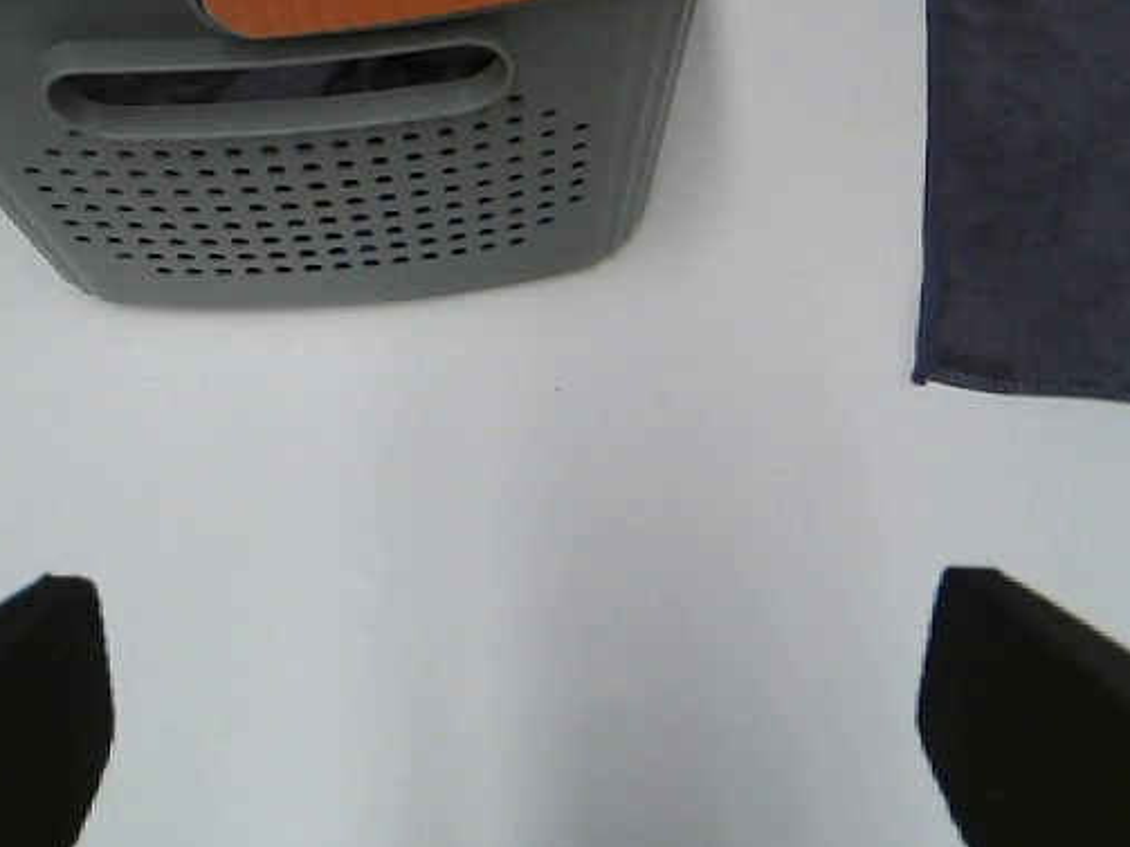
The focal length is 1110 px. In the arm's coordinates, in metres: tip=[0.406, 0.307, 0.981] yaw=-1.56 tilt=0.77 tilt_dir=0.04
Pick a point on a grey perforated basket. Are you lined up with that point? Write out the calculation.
Grey perforated basket: pixel (502, 174)
Where the gripper would land, going straight down: (519, 771)
Offset right in the image ~ -0.006 m
Offset up in the image ~ 0.172 m
Image right, in the arm's axes = (cos(yaw), sin(yaw)) = (cos(-1.56), sin(-1.56)) = (0.011, -1.000)
Image up, in the arm's axes = (-sin(yaw), cos(yaw)) = (1.000, 0.011)
Move = offset right * image right + offset up * image up = -0.006 * (0.011, -1.000) + 0.172 * (1.000, 0.011) = (0.172, 0.008) m
New position = tip + move = (0.406, 0.307) + (0.172, 0.008) = (0.578, 0.315) m
Length of the move = sqrt(0.172**2 + 0.008**2) = 0.172 m
Lined up (within 0.02 m)? 0.172 >= 0.02, so no
